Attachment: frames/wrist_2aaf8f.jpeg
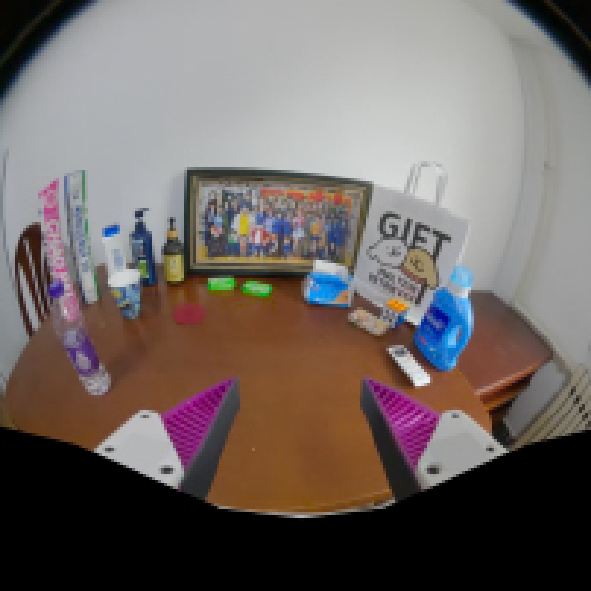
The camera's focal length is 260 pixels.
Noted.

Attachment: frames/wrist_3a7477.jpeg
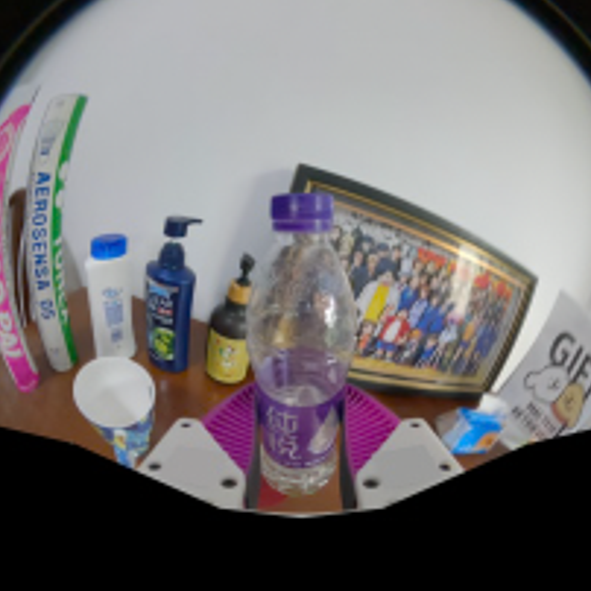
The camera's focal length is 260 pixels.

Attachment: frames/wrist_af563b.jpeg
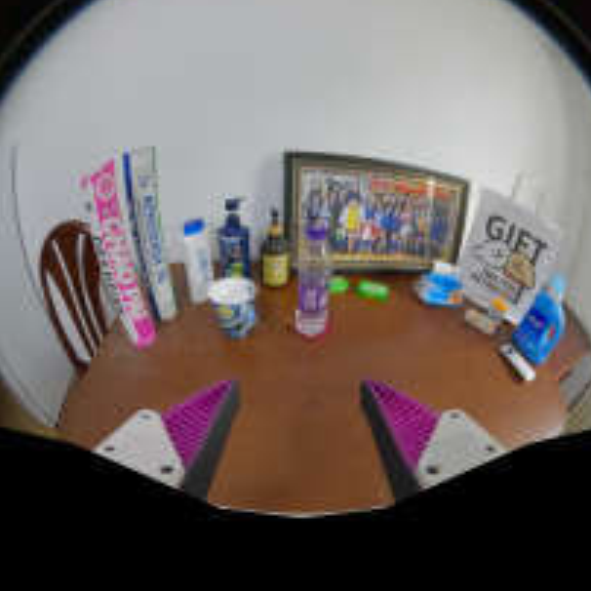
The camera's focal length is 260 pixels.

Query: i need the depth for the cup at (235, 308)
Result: Approximately 461 millimetres
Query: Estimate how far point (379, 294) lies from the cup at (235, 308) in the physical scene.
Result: Approximately 384 millimetres
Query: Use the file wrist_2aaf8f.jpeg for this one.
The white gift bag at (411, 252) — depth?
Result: Approximately 637 millimetres
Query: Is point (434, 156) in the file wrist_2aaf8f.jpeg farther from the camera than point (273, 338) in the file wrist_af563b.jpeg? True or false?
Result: True
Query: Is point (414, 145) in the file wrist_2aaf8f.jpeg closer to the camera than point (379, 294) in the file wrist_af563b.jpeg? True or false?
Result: False
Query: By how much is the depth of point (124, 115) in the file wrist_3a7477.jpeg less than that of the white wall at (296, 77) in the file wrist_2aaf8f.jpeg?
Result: 254 millimetres
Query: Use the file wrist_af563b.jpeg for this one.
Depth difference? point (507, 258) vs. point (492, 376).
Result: Approximately 102 millimetres
